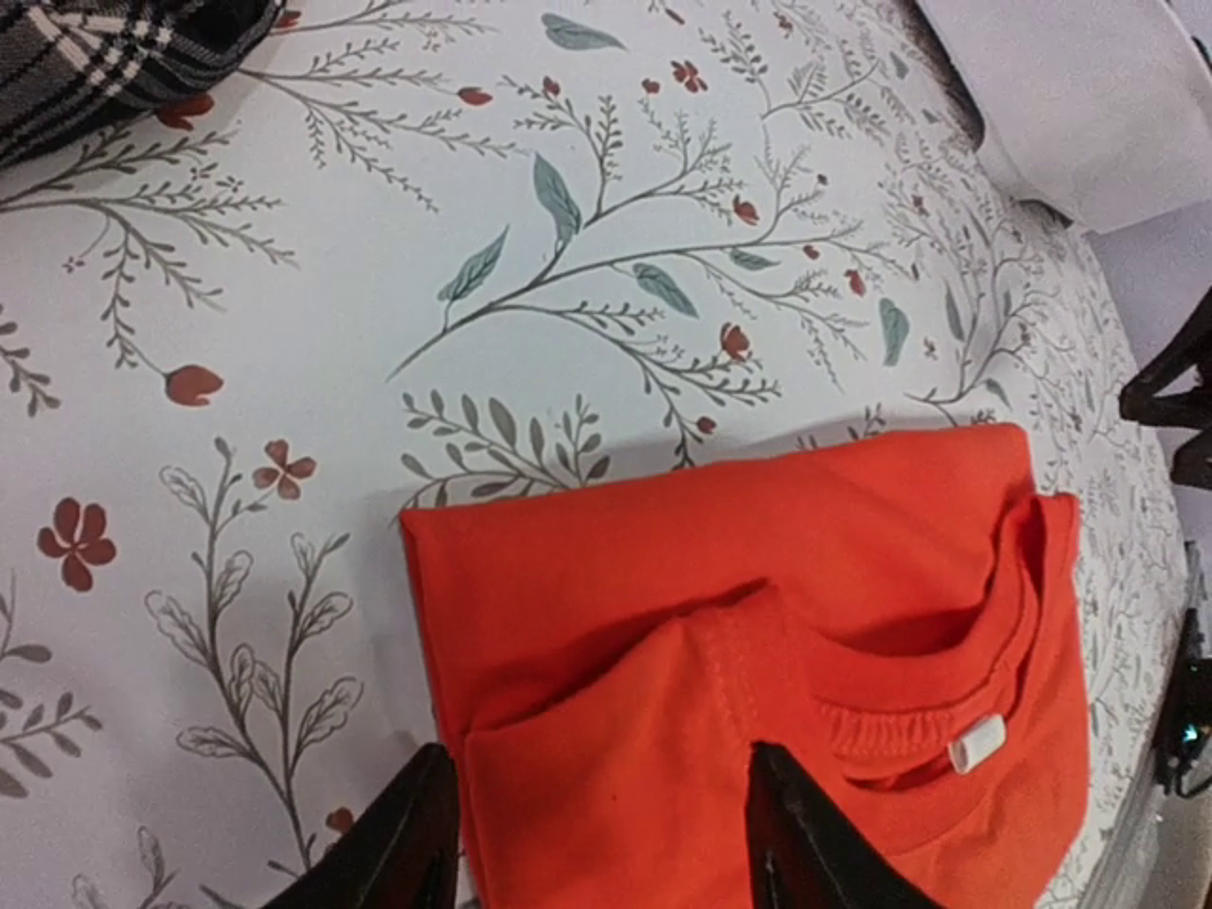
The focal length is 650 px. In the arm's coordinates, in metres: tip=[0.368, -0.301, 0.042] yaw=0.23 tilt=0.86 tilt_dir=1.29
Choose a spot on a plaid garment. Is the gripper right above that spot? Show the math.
Plaid garment: pixel (116, 55)
Spot straight below the gripper: (557, 755)
Error right in the image ≈ -0.103 m
Error up in the image ≈ 0.120 m
Image right, in the arm's axes = (cos(yaw), sin(yaw)) = (cos(0.23), sin(0.23)) = (0.974, 0.228)
Image up, in the arm's axes = (-sin(yaw), cos(yaw)) = (-0.228, 0.974)
Move = error right × image right + error up × image up = -0.103 × (0.974, 0.228) + 0.120 × (-0.228, 0.974) = (-0.128, 0.093) m
New position = tip + move = (0.368, -0.301) + (-0.128, 0.093) = (0.240, -0.208) m
Length of the move = √((-0.128)² + 0.093²) = 0.158 m
Lined up (within 0.02 m)? 0.158 ≥ 0.02, so no
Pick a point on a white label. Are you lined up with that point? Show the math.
White label: pixel (981, 739)
Spot straight below the gripper: (557, 755)
Error right in the image ≈ 0.133 m
Error up in the image ≈ -0.017 m (measured in the arm's xy plane; from this camera angle, the point appears above the landing spot)
Image right, in the arm's axes = (cos(yaw), sin(yaw)) = (cos(0.23), sin(0.23)) = (0.974, 0.228)
Image up, in the arm's axes = (-sin(yaw), cos(yaw)) = (-0.228, 0.974)
Move = error right × image right + error up × image up = 0.133 × (0.974, 0.228) + (-0.017) × (-0.228, 0.974) = (0.133, 0.014) m
New position = tip + move = (0.368, -0.301) + (0.133, 0.014) = (0.501, -0.287) m
Length of the move = √(0.133² + 0.014²) = 0.134 m
Lined up (within 0.02 m)? 0.134 ≥ 0.02, so no
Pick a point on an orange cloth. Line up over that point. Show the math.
Orange cloth: pixel (839, 605)
Spot straight below the gripper: (557, 755)
Error right in the image ≈ 0.084 m
Error up in the image ≈ 0.028 m
Image right, in the arm's axes = (cos(yaw), sin(yaw)) = (cos(0.23), sin(0.23)) = (0.974, 0.228)
Image up, in the arm's axes = (-sin(yaw), cos(yaw)) = (-0.228, 0.974)
Move = error right × image right + error up × image up = 0.084 × (0.974, 0.228) + 0.028 × (-0.228, 0.974) = (0.075, 0.046) m
New position = tip + move = (0.368, -0.301) + (0.075, 0.046) = (0.443, -0.255) m
Length of the move = √(0.075² + 0.046²) = 0.088 m
Lined up before the move (within 0.02 m)? 0.088 ≥ 0.02, so no
